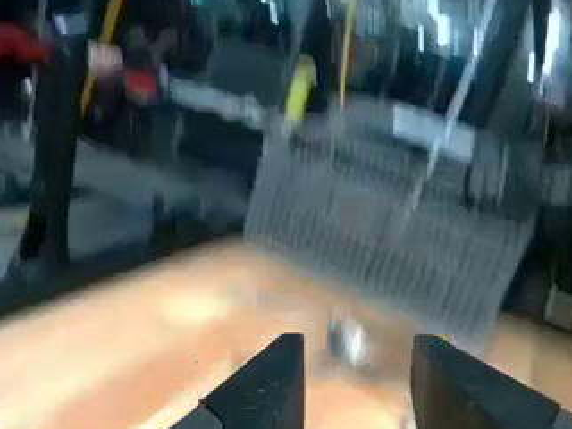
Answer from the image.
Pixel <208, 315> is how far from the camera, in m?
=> 0.525 metres or so.
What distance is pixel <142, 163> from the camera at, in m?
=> It's 4.021 metres away.
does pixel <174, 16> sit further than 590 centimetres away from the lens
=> No
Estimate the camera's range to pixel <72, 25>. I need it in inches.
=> Estimated at 80.2 inches.
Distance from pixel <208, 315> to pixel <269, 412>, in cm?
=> ~46.3 centimetres
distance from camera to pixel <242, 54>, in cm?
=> 339.5 centimetres, roughly.
